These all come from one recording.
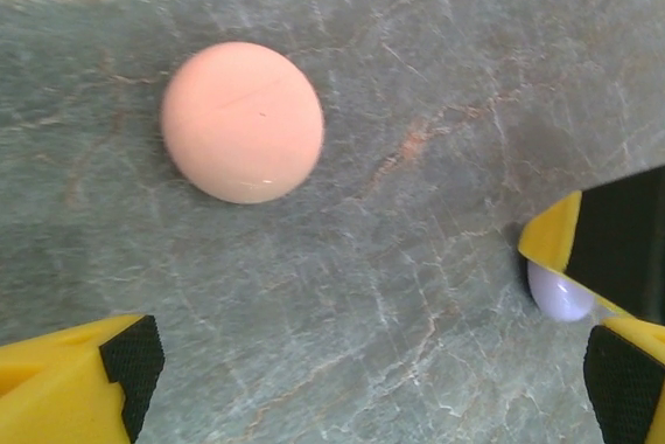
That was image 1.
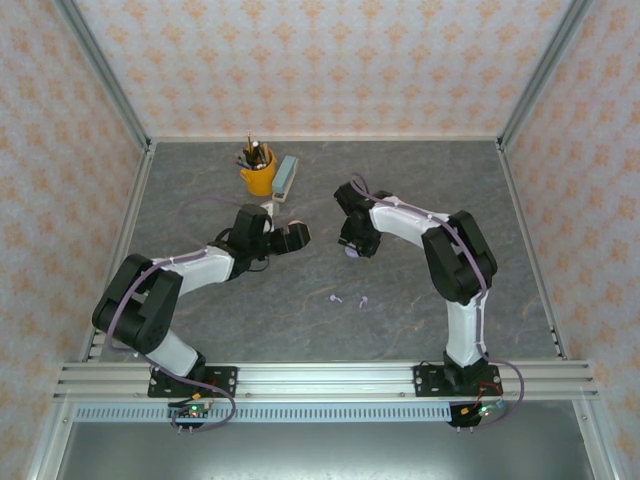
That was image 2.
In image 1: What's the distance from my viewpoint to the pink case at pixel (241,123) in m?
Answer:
0.130 metres
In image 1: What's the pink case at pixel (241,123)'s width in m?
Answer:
0.048 metres
